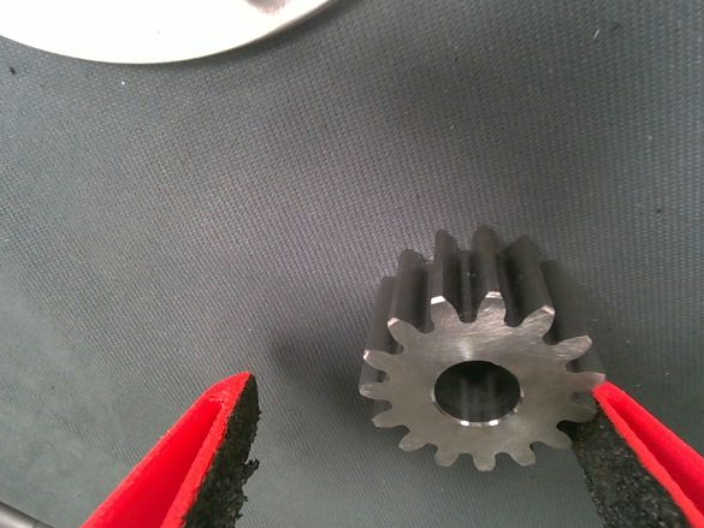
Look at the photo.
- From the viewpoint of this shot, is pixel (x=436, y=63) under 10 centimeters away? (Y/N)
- Y
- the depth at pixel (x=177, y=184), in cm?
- 9.6 centimeters
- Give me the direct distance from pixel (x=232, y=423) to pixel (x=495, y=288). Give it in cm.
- 5.2 centimeters
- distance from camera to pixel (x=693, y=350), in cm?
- 9.5 centimeters
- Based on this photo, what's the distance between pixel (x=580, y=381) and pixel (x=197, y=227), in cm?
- 8.0 centimeters
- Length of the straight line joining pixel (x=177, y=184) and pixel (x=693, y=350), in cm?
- 11.4 centimeters
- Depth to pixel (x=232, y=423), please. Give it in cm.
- 8.3 centimeters
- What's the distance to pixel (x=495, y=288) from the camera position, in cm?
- 6.9 centimeters
